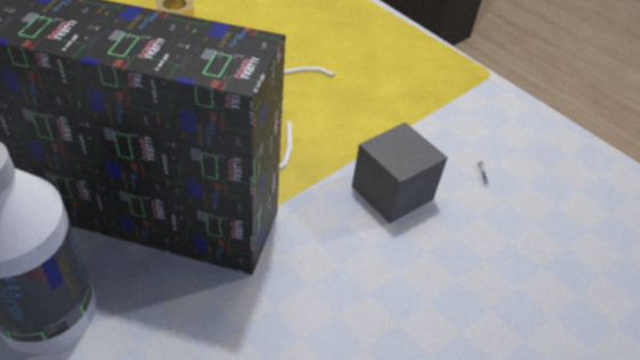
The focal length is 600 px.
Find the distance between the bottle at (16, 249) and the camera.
Looks like 297 mm.
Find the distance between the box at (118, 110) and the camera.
Looks like 335 mm.
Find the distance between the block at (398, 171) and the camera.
Looks like 436 mm.
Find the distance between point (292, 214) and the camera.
Looks like 461 mm.
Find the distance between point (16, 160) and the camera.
Looks like 392 mm.
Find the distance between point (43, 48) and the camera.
Looks like 320 mm.
